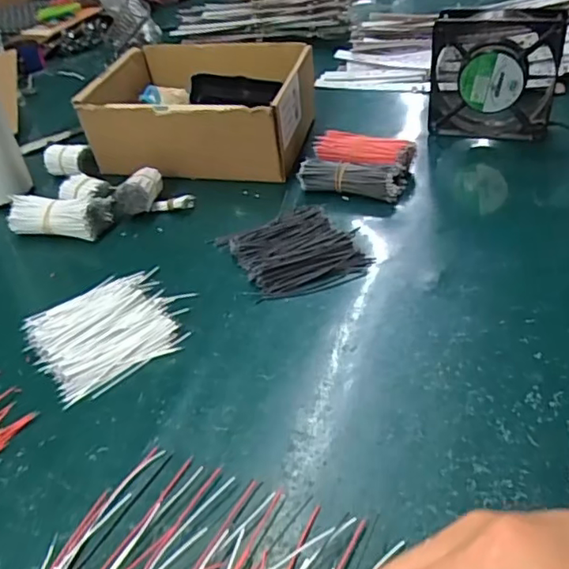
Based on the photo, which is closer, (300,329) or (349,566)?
(349,566)

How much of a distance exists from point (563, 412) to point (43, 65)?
0.968m

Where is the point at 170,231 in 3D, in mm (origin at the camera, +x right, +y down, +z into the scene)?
(-109, -50, 548)

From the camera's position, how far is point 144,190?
0.563m

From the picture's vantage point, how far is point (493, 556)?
19.4 centimetres

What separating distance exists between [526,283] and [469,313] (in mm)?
58

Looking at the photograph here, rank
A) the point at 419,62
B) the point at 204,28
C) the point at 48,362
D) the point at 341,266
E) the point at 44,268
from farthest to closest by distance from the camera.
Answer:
1. the point at 204,28
2. the point at 419,62
3. the point at 44,268
4. the point at 341,266
5. the point at 48,362

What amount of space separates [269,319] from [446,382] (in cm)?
13.8

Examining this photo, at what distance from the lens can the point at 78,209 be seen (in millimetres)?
533

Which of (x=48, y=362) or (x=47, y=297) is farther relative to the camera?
(x=47, y=297)

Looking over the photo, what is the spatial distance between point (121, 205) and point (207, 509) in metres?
0.340

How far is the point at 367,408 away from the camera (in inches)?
13.98

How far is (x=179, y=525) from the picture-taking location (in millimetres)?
313

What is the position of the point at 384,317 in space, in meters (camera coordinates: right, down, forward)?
(0.072, 0.024, 0.416)

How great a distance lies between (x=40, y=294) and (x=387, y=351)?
11.73 inches

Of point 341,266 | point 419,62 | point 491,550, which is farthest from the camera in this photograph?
point 419,62

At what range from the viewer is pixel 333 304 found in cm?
43.8

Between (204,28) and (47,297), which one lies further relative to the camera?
(204,28)

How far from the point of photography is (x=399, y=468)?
1.064ft

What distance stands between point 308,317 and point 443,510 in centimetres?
17.4

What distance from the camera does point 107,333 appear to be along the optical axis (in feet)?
1.407

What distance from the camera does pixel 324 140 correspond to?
0.594m

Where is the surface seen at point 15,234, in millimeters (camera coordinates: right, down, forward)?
(-270, -50, 573)
